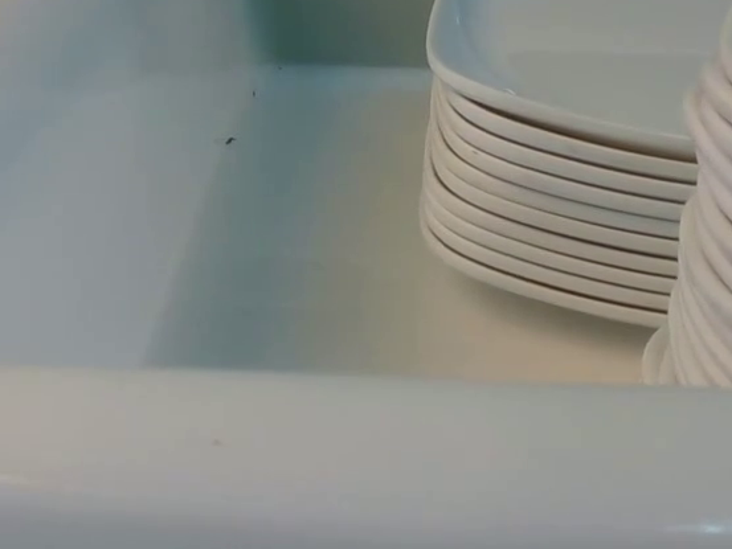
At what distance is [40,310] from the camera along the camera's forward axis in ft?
1.05

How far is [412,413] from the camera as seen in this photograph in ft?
0.50

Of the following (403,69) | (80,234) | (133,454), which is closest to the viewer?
(133,454)

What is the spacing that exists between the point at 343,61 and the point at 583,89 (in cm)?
23.8

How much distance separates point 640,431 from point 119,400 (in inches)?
2.62

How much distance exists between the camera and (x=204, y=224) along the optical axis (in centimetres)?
47.8

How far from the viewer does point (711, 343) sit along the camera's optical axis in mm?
237

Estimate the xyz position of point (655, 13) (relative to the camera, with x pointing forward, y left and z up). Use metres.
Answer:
(0.459, -0.112, 0.101)

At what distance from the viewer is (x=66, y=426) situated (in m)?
0.15

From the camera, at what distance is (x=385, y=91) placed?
23.26 inches

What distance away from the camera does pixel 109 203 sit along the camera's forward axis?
377mm

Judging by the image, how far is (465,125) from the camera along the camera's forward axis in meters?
0.37

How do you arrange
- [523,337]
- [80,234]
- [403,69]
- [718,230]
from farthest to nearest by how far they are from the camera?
[403,69] > [523,337] > [80,234] > [718,230]

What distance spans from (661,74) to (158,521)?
0.31 m

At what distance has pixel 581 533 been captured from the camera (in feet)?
0.45

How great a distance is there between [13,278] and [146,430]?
16.7 centimetres

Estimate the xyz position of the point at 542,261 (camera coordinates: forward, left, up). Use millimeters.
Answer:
(384, -57, 4)

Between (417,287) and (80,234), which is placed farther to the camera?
(417,287)

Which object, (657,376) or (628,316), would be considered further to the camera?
(628,316)

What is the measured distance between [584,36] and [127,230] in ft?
0.59

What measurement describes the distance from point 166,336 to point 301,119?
182mm

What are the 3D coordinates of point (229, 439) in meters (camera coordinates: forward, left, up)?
(0.149, 0.017, -0.021)

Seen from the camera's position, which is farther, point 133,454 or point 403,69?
point 403,69
